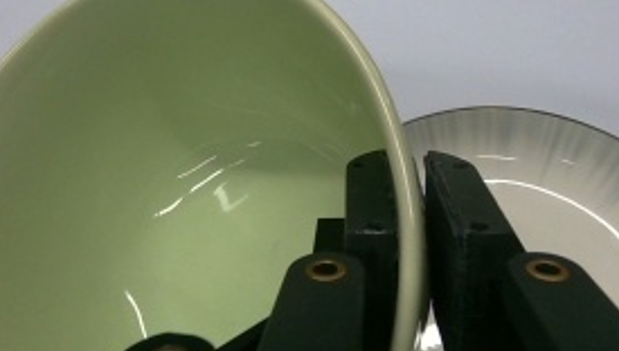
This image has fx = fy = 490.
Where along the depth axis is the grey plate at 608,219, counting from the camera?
It's roughly 19.5 cm from the lens.
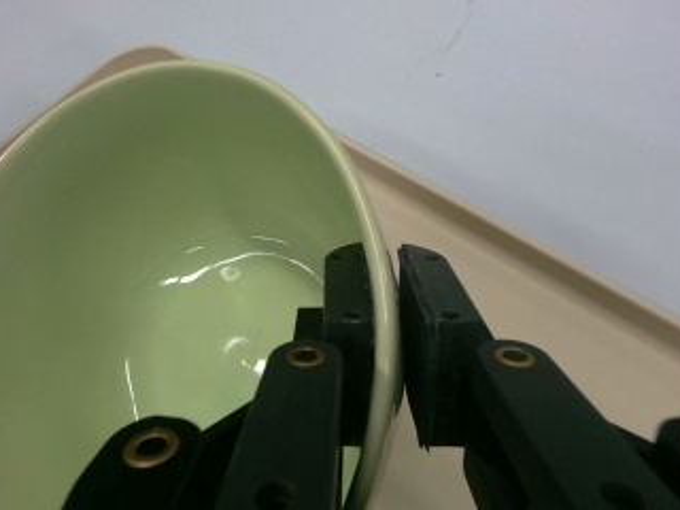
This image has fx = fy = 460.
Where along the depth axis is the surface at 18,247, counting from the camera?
It's roughly 11.0 cm from the lens.
